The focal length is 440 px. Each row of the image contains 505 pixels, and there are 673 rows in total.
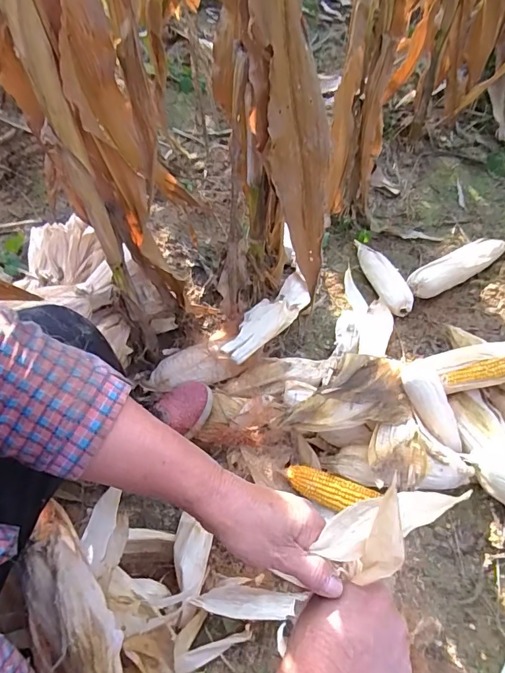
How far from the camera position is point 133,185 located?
57.9cm

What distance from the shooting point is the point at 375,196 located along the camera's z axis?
1198mm

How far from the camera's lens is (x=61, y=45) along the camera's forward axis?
46.3 centimetres

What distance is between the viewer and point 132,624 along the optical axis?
0.480m

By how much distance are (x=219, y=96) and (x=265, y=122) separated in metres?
0.176

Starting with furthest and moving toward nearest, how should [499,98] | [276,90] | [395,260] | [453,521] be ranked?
1. [499,98]
2. [395,260]
3. [453,521]
4. [276,90]

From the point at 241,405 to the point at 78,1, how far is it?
1.924 ft

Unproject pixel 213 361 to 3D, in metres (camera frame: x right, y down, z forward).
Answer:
(-0.072, 0.048, 0.826)

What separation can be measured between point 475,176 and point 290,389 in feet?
3.158

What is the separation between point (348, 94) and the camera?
0.980 meters

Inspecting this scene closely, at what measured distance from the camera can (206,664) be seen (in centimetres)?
55.3

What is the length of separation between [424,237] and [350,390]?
0.613 m

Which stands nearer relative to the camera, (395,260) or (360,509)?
(360,509)

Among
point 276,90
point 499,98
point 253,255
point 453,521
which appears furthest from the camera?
point 499,98

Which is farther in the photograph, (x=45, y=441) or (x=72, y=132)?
(x=72, y=132)

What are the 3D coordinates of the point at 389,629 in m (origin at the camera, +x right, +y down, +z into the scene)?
(0.098, 0.209, 0.306)

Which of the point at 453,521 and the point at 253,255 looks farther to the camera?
the point at 253,255

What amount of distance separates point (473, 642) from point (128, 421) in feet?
2.005

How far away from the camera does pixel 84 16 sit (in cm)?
49.0

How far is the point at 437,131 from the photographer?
1396 millimetres

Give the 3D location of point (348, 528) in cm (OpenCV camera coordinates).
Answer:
(7.2, 14.4, 32.4)

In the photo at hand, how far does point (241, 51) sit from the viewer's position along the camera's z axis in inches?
23.69

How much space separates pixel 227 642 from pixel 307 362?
17.96 inches
